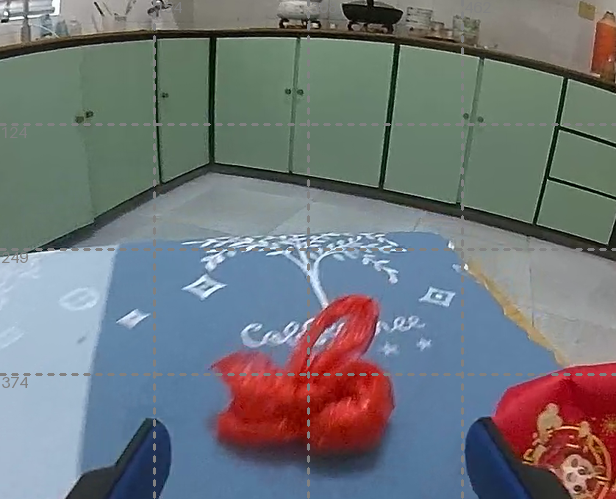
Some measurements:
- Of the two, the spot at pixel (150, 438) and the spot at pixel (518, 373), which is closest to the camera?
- Closer: the spot at pixel (150, 438)
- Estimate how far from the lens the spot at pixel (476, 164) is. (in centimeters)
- Looks like 185 cm.
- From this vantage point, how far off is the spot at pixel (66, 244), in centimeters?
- Around 157 cm.
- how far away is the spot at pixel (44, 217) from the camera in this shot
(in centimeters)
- 141 cm, roughly.
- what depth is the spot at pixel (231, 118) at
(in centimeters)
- The spot at pixel (231, 118) sits about 224 cm away.
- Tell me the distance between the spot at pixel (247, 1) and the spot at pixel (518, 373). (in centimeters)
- 280 cm
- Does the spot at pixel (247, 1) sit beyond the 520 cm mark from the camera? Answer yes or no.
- No.
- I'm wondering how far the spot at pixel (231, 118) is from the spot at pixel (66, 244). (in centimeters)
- Around 107 cm, point to point.
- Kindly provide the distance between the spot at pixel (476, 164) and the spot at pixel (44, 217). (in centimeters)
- That's roughly 173 cm.
